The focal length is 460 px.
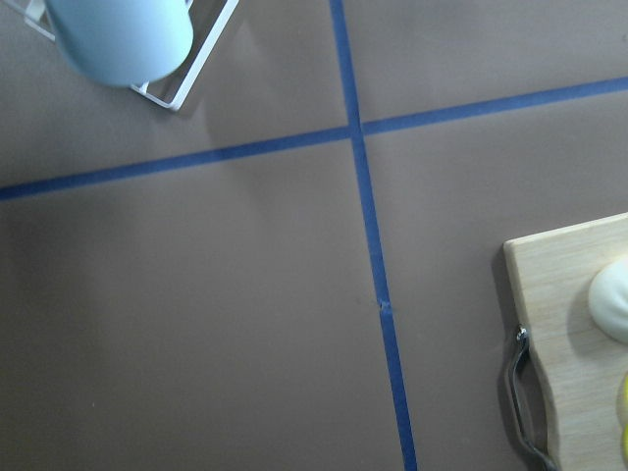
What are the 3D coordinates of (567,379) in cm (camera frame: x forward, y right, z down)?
(32.7, 18.2, 10.1)

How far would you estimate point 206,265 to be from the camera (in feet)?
1.15

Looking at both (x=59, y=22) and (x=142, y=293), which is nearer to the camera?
(x=59, y=22)

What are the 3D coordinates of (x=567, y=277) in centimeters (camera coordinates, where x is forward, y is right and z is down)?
(32.5, 18.0, 2.8)

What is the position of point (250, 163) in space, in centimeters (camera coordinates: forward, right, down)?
(34.8, -4.9, -5.7)

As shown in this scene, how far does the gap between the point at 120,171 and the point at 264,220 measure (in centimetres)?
11.8

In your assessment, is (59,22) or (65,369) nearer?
(59,22)

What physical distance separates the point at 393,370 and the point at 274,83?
0.23m

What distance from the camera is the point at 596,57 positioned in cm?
33.6

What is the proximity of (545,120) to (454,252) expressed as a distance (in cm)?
11.8

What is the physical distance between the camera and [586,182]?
13.29 inches

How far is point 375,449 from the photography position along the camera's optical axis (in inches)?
13.71

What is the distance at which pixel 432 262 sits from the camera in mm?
344

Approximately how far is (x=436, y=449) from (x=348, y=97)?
27.5 centimetres

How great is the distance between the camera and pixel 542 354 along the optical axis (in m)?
0.33

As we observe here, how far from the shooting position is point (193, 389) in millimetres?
352

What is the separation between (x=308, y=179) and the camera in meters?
0.35

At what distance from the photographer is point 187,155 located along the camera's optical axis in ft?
1.15

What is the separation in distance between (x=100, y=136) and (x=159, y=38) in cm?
13.6

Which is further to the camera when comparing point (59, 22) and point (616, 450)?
point (616, 450)

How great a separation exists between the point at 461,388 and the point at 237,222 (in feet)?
0.69
